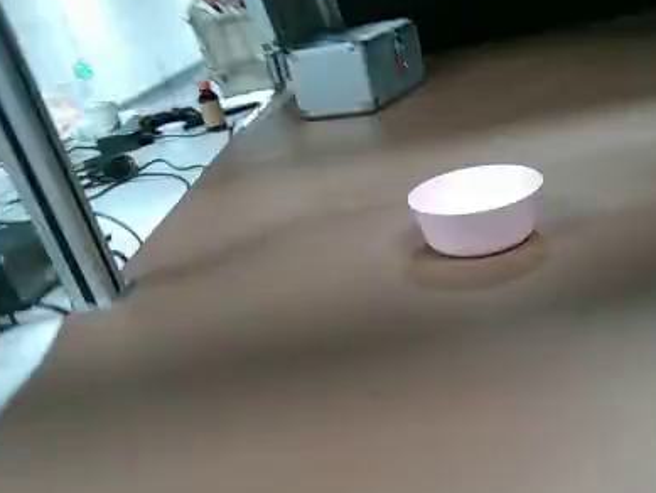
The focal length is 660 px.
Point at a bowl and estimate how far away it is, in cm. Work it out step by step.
Position in the image: (484, 218)
Edge pixels: (412, 211), (533, 211)
Size in the image = 533 − 412 = 121 px
Real size ≈ 10.3 cm
Depth = focal length × real size / size in the image = 660 × 10.3 / 121 = 56.2 cm
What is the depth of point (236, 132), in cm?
126.9
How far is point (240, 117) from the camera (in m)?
1.397
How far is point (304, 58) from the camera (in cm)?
115.3
